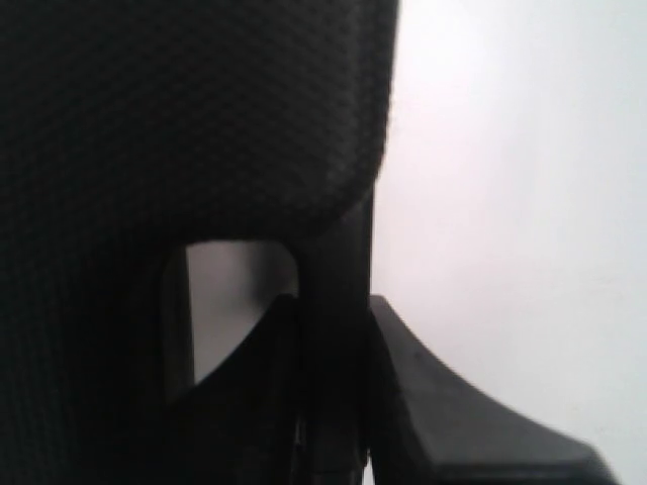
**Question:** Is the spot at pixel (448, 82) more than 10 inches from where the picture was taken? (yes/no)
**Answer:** no

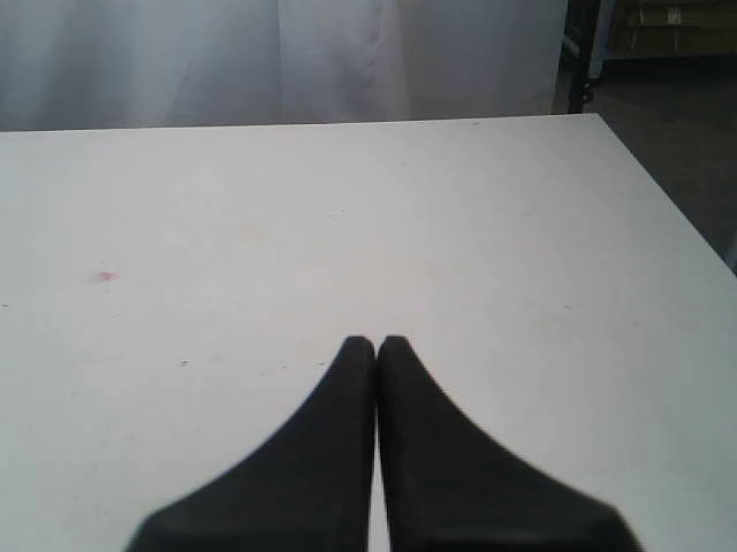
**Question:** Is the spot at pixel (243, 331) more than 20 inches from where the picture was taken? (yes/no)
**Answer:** no

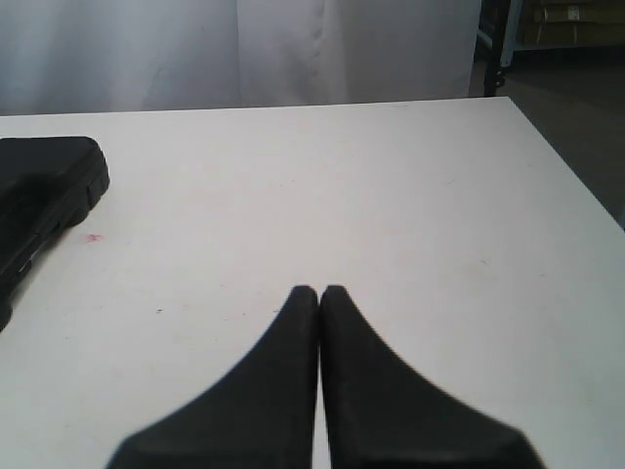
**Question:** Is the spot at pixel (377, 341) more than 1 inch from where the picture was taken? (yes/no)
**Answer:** yes

